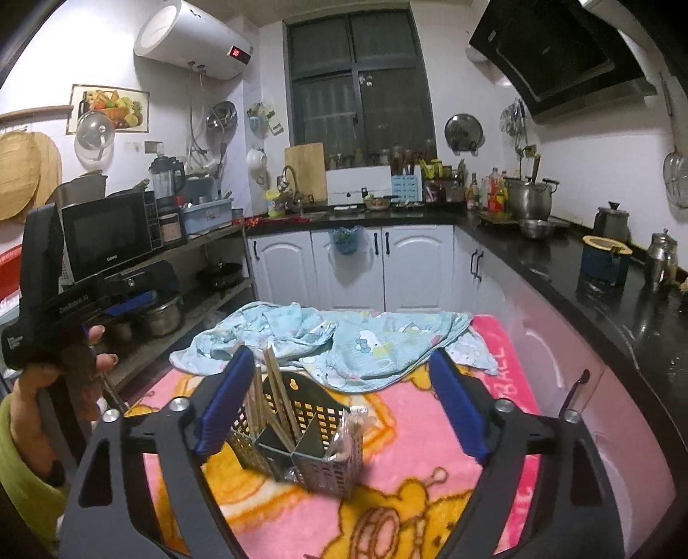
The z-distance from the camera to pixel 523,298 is 56.6 centimetres.
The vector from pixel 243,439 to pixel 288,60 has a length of 252.6 centimetres.
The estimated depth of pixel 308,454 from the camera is 27.3 centimetres.
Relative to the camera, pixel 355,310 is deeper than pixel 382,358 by 113.7 centimetres.
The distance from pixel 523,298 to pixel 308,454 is 61.3 centimetres.
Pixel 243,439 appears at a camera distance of 26.6 centimetres.
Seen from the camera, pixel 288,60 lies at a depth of 163.2 centimetres.
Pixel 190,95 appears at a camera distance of 126.8 centimetres.
